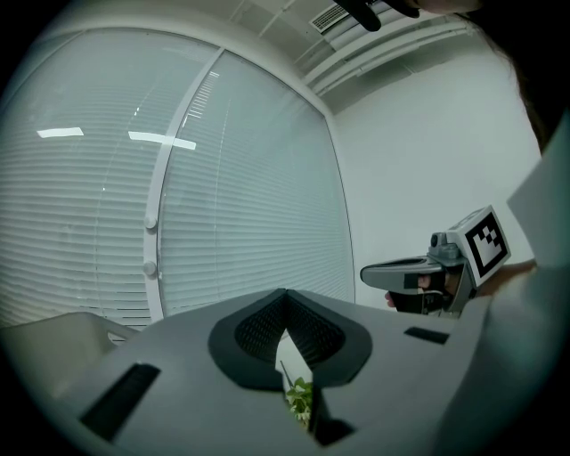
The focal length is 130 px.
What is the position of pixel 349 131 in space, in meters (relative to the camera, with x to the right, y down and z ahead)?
(0.619, -0.889, 1.033)

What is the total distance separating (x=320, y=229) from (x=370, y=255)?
17.37 inches

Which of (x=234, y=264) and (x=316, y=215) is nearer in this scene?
(x=234, y=264)

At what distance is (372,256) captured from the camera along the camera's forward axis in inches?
31.11

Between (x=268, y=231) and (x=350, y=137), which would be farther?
(x=350, y=137)

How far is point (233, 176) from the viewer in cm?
42.6

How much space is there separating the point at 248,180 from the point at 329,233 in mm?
538

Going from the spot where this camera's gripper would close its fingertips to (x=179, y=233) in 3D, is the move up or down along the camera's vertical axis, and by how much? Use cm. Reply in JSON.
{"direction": "up", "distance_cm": 3.3}

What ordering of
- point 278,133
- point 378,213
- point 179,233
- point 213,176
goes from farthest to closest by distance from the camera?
point 378,213
point 278,133
point 213,176
point 179,233

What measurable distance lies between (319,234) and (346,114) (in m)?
1.338

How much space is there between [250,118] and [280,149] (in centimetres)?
20.3

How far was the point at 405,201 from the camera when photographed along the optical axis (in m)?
0.687

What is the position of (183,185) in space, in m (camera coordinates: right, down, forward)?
(-0.278, -0.111, 0.313)

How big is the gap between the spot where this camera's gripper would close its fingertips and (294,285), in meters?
0.450

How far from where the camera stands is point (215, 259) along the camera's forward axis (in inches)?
13.65

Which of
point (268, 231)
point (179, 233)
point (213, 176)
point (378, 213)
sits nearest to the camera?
point (179, 233)

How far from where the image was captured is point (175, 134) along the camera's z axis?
0.967 ft

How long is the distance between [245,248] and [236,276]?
92 millimetres

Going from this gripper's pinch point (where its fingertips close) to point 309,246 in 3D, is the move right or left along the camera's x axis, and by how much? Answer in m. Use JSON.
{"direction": "right", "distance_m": 0.114}

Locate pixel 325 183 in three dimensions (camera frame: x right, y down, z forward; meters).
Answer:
(0.275, -0.281, 0.835)

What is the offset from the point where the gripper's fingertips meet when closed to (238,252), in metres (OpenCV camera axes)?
(-0.146, 0.028, 0.286)

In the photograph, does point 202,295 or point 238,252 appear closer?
point 202,295

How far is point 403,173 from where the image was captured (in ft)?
2.324

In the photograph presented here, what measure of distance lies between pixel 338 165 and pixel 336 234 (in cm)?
59.9

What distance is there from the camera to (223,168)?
1.326ft

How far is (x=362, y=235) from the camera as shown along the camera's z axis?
2.837 ft

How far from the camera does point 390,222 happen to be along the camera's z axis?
2.433 feet
